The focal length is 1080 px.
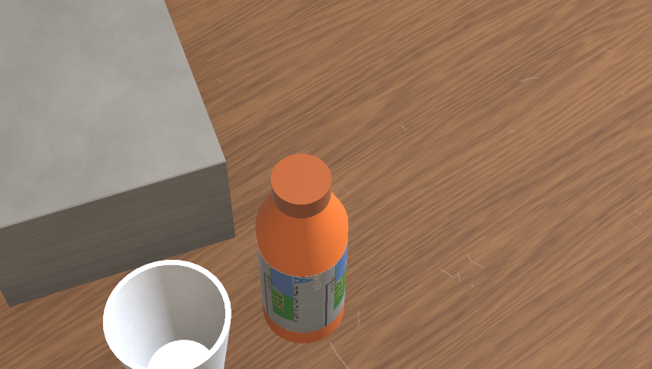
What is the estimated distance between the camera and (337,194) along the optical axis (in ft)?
2.282

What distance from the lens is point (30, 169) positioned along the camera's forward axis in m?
0.601

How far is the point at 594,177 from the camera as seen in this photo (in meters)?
0.705

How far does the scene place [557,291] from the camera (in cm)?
65.9

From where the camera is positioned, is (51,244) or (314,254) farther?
(51,244)

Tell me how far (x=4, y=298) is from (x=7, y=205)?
78 millimetres

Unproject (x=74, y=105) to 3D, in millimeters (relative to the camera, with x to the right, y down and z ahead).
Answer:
(-145, -45, 626)

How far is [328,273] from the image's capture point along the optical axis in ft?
1.888

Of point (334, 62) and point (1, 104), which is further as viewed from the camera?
point (334, 62)

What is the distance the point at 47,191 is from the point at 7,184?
23 mm

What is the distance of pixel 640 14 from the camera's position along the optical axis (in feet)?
2.563

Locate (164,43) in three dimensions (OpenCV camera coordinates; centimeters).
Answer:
(-9.7, -8.5, 65.2)

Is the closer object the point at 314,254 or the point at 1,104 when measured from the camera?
the point at 314,254

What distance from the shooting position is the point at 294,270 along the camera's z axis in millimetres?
564

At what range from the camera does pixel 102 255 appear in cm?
64.0

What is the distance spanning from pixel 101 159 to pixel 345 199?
0.543 ft

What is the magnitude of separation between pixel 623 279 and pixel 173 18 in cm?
35.8
